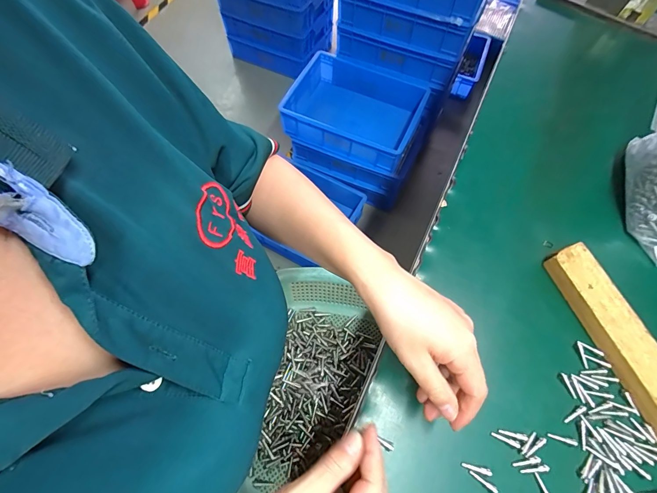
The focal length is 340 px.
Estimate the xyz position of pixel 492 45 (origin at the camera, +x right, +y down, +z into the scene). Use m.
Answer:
(0.718, -0.876, 1.503)

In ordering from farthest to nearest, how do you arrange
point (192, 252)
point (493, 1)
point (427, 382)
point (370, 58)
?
1. point (493, 1)
2. point (370, 58)
3. point (427, 382)
4. point (192, 252)

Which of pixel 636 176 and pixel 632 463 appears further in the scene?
pixel 636 176

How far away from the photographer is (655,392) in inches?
12.24

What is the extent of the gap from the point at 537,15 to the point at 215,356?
2.342 ft

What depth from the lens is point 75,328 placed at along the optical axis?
15.7 cm

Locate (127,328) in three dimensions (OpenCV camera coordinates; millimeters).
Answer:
(-98, 40, 167)

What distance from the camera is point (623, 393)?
32.8 cm

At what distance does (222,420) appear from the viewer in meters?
0.200

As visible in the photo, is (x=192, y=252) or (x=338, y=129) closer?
(x=192, y=252)

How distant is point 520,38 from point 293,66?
1.148m

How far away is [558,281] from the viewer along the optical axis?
0.370 m

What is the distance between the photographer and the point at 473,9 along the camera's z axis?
2.879ft

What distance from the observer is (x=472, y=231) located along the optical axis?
0.398 m

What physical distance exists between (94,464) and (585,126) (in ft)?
2.015

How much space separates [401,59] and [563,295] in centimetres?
95.7

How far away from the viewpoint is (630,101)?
0.472 meters

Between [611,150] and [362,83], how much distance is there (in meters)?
0.890

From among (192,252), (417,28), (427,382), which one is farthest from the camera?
(417,28)

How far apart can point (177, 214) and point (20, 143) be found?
0.077 meters

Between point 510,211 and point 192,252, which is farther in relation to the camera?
point 510,211

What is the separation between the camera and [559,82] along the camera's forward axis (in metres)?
0.505

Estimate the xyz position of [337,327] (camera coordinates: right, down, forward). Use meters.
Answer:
(0.013, 0.115, 0.491)
